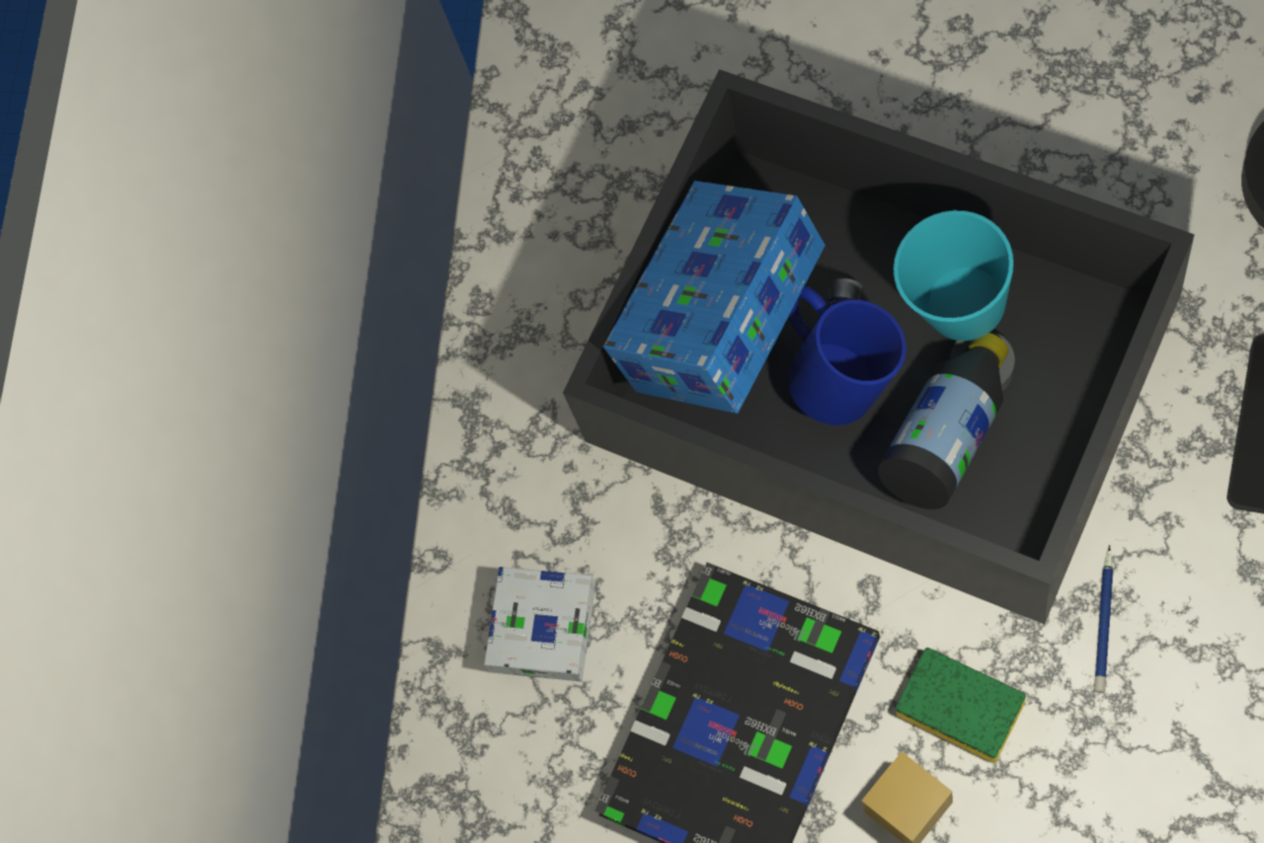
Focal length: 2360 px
How far away from the viewer does the pen at column 1104, row 625 sit (feet)? Roughly is fine. -> About 6 feet.
What's the range from the camera to the box at column 715, row 295 (feet)? Roughly is fine. -> About 6 feet.
Judge whether the mug at column 843, row 358 lies more than 9.5 feet away from the camera. (yes/no) -> No.
Tell me the distance from the viewpoint to the spot at pixel column 957, row 575. Use feet. Roughly is fine. -> About 6 feet.
I need to know: is the spot at pixel column 133, row 482 nearer the camera than the spot at pixel column 800, row 132 is? (yes/no) -> Yes.
Looking at this photo, what's the depth of the spot at pixel column 390, row 746 (feet)? Roughly is fine. -> About 6 feet.
distance camera the spot at pixel column 9, row 323
Use feet. Roughly is fine. -> About 5 feet.
